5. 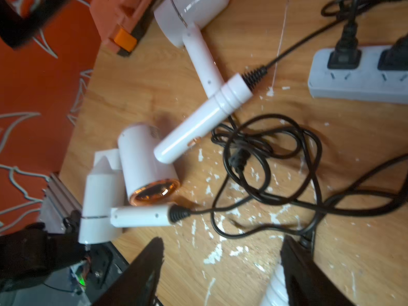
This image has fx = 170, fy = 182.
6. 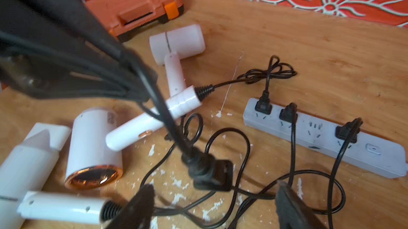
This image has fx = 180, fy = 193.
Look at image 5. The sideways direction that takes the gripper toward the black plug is right.
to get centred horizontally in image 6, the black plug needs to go left.
